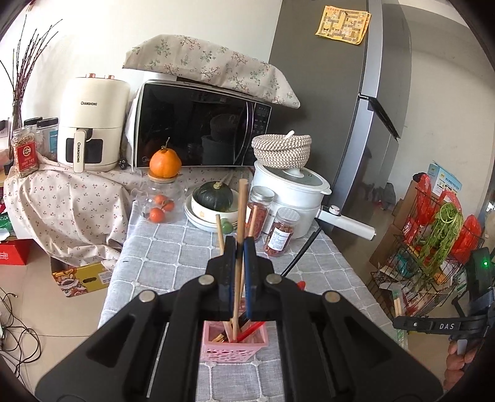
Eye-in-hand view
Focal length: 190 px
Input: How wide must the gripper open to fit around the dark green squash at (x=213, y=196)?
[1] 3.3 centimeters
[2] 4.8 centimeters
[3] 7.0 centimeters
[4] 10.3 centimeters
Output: [4] 10.3 centimeters
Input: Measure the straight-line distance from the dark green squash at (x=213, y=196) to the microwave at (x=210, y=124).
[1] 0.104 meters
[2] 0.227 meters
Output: [2] 0.227 meters
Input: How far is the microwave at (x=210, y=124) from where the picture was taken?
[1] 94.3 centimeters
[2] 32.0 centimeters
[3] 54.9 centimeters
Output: [3] 54.9 centimeters
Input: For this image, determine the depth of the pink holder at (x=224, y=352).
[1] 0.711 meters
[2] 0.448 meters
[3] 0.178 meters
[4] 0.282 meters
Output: [3] 0.178 meters
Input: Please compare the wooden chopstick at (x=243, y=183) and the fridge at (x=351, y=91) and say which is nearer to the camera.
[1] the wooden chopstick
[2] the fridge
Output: [1] the wooden chopstick
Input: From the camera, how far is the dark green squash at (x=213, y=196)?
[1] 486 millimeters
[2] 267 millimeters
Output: [1] 486 millimeters
